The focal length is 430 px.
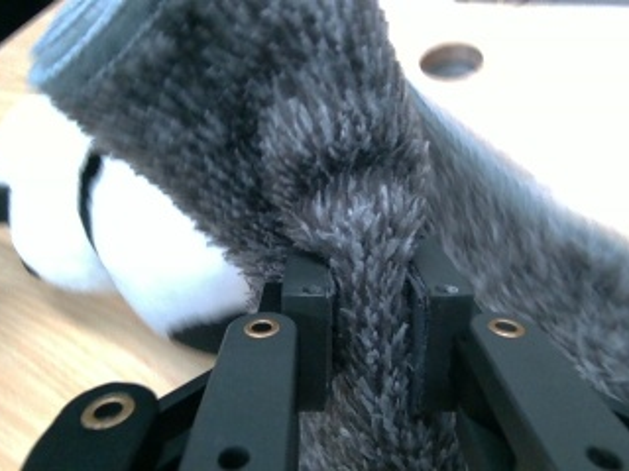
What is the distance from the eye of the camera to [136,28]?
76 millimetres

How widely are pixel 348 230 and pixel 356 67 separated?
0.030m

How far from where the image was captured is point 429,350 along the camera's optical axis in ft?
0.251

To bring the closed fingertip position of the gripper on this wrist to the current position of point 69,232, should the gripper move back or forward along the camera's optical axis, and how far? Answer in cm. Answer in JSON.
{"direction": "forward", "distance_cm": 11.8}

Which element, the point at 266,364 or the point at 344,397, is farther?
the point at 344,397

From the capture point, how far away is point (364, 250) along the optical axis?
0.268ft

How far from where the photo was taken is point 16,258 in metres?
0.325

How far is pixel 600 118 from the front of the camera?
27.5 centimetres

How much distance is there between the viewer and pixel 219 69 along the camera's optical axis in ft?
0.264

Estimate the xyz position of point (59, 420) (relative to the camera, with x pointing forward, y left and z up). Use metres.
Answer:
(0.056, 0.033, -0.024)

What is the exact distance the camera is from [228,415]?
2.08 inches

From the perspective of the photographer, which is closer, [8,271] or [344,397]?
[344,397]

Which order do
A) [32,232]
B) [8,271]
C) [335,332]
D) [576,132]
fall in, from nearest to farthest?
[335,332] < [32,232] < [576,132] < [8,271]

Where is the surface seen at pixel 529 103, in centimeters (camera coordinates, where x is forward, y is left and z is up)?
(29.6, -15.2, 9.4)

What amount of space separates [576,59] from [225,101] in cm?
32.8

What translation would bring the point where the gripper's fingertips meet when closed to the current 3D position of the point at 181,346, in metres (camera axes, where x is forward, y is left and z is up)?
(0.139, 0.089, -0.059)

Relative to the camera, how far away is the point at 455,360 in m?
0.076

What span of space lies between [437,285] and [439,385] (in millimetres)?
19

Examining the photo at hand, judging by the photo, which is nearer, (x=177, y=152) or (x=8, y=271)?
(x=177, y=152)

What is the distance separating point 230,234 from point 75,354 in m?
0.225

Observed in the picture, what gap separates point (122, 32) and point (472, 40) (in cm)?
34.3

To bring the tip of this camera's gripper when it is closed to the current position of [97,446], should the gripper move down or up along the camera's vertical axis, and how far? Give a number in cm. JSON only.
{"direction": "down", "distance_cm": 1.9}

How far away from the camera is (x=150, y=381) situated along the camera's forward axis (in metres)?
0.243

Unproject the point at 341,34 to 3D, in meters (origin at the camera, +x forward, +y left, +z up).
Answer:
(0.077, -0.005, 0.036)

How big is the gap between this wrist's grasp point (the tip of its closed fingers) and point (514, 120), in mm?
235

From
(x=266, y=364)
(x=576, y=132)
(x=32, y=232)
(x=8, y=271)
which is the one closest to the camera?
(x=266, y=364)

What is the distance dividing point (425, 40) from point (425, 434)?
0.355 metres
